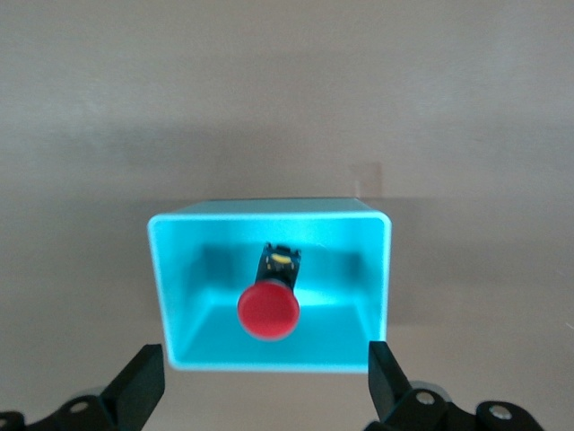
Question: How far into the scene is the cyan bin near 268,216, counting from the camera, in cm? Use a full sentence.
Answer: Looking through the camera, the cyan bin near 268,216 is about 20.4 cm away.

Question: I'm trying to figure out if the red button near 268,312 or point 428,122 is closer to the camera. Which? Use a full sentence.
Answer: Out of the red button near 268,312 and point 428,122, closest to the camera is the red button near 268,312.

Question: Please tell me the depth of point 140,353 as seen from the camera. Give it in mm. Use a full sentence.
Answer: The distance between the lens and point 140,353 is 138 mm.

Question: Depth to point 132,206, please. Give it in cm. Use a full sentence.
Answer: Seen from the camera, point 132,206 lies at a depth of 28.2 cm.

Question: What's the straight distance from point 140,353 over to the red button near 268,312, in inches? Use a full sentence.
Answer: The distance of point 140,353 from the red button near 268,312 is about 3.4 in.

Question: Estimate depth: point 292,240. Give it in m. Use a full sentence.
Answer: Looking through the camera, point 292,240 is about 0.280 m away.

